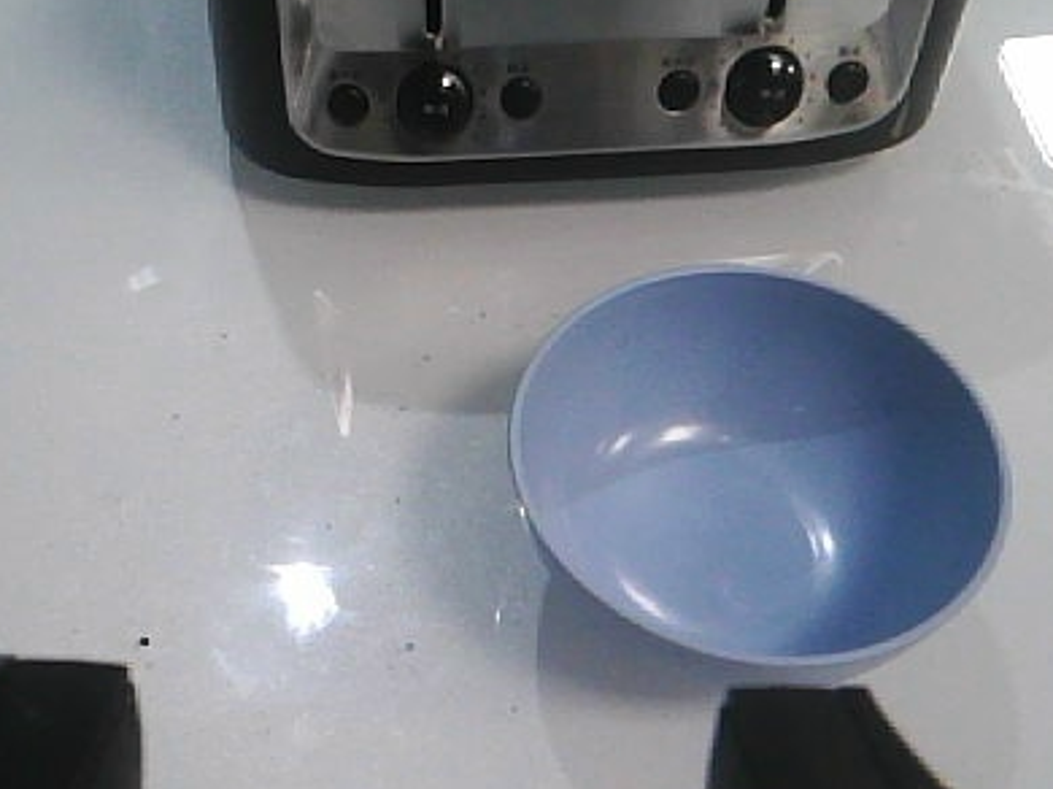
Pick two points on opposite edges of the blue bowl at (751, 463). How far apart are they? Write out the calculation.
Actual size ≈ 13.2 cm
Edges: (536, 357), (980, 579)
Size in pixels = √((980 − 536)² + (579 − 357)²) = 496 px
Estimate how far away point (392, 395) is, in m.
0.445
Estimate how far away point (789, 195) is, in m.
0.502
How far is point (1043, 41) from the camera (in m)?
0.556
